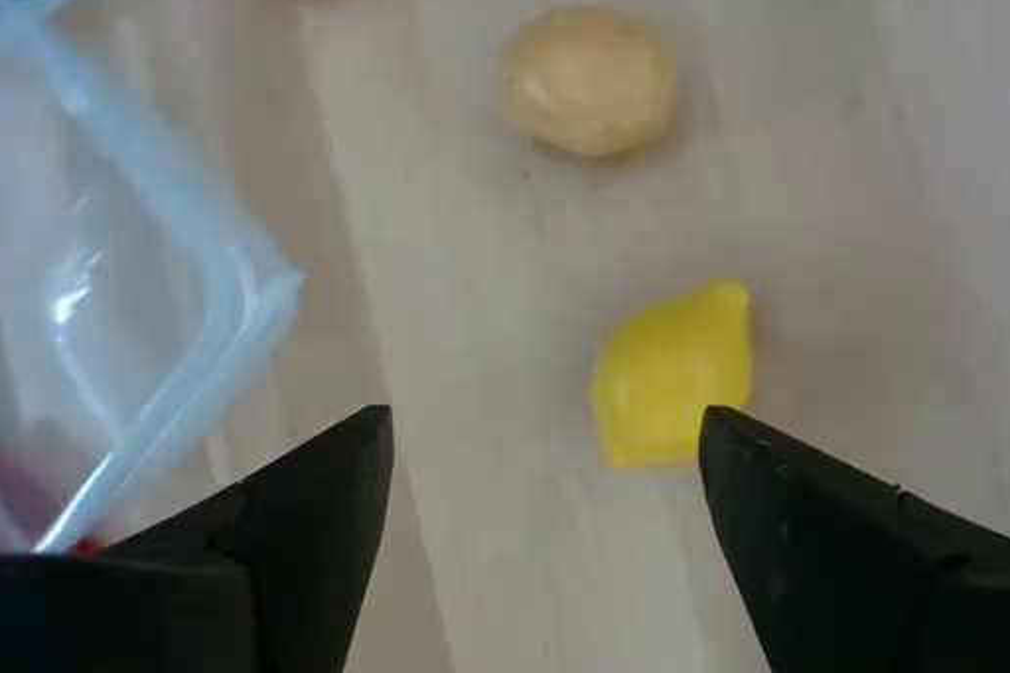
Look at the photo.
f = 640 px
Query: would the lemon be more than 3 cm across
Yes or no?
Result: yes
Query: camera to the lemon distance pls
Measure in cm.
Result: 17.2 cm
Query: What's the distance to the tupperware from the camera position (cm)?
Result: 30.4 cm
